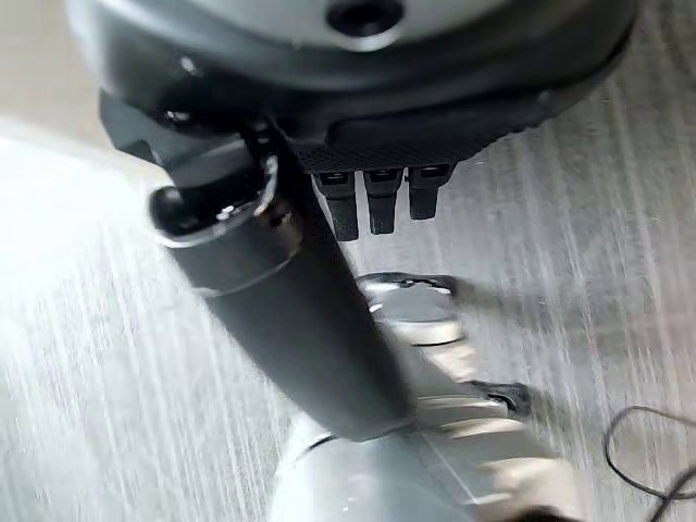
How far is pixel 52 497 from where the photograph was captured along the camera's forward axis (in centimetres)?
77.6

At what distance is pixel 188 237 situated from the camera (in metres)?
0.060

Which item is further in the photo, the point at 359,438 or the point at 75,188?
the point at 75,188

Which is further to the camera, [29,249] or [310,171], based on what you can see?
[29,249]

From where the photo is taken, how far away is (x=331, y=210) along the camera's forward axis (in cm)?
16.0

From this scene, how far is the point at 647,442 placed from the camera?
0.526m

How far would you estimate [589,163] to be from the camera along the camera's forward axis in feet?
1.716

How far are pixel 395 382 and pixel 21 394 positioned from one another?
1.099m

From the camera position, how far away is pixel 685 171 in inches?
19.53

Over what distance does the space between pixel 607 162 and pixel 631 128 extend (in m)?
0.060

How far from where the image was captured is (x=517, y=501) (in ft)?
0.293

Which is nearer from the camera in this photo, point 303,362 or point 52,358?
point 303,362

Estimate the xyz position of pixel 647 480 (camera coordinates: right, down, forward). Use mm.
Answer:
(490, 341, 527)

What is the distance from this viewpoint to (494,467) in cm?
9.4

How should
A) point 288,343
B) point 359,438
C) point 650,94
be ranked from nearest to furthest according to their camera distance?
point 288,343 < point 359,438 < point 650,94

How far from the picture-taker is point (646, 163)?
1.666 feet

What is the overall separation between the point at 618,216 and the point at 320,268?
2.064 feet

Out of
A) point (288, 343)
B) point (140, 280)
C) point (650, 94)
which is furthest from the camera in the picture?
point (140, 280)

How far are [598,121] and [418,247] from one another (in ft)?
1.112

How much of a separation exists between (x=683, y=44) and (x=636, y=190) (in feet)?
0.754

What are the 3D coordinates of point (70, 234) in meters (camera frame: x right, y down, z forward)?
(-0.638, -0.086, 0.751)

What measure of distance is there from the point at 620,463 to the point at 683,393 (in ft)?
0.496

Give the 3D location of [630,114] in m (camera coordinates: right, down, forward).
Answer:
(0.439, -0.244, 0.508)
